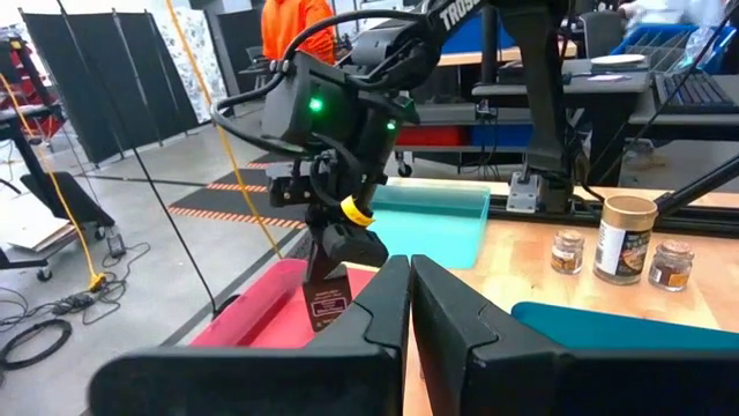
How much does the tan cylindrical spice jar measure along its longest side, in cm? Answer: approx. 12 centimetres
